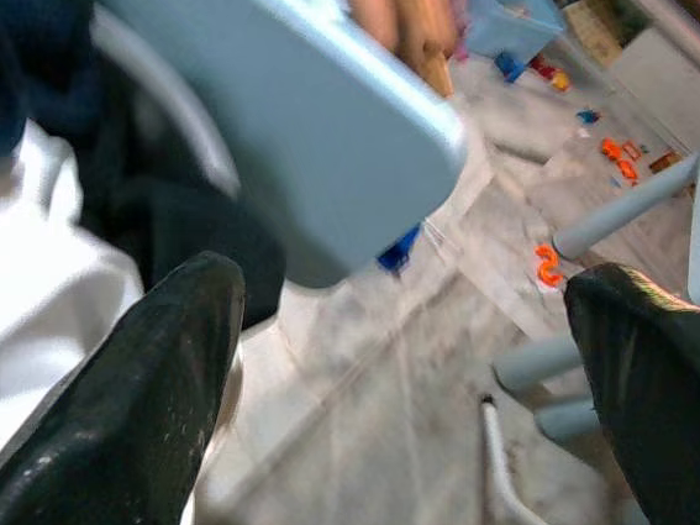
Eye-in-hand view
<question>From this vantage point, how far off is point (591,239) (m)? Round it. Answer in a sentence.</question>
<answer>Relative to the camera, point (591,239) sits at a depth of 1.24m.</answer>
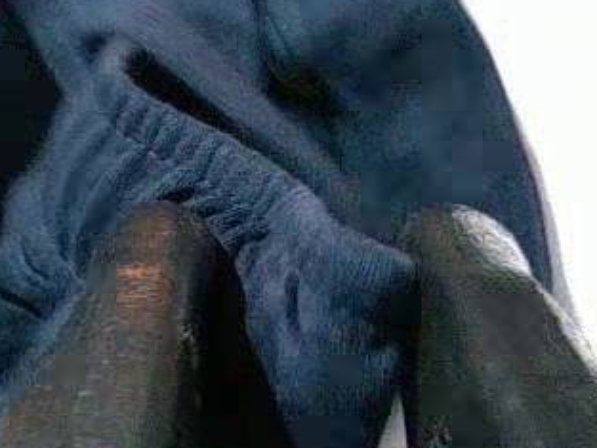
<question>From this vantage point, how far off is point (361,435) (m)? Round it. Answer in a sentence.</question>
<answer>Relative to the camera, point (361,435) sits at a depth of 0.09m.</answer>
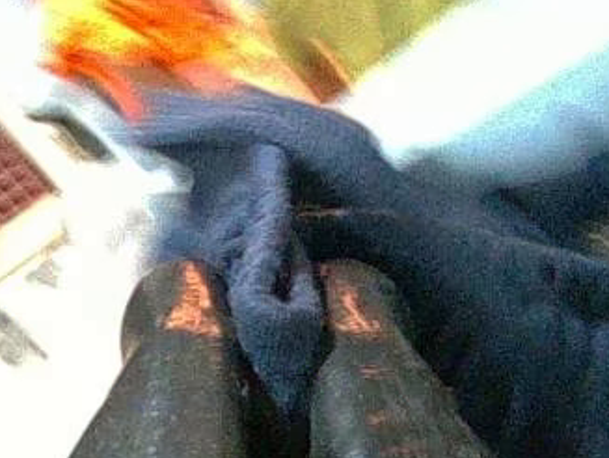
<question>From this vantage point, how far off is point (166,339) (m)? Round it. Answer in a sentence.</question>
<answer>Relative to the camera, point (166,339) sits at a depth of 0.07m.</answer>
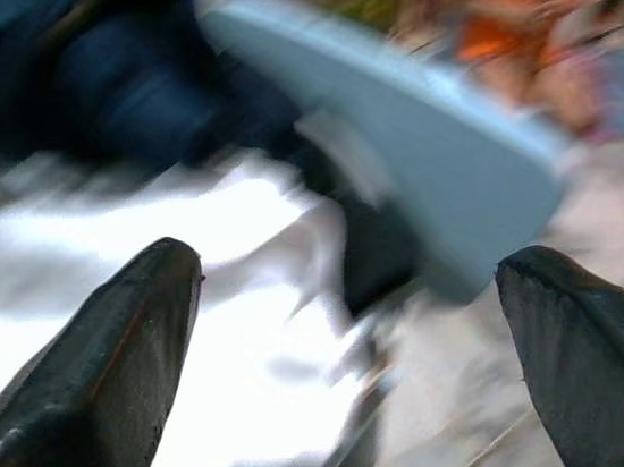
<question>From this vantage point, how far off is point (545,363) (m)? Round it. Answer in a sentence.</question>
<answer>Relative to the camera, point (545,363) sits at a depth of 0.08m.</answer>
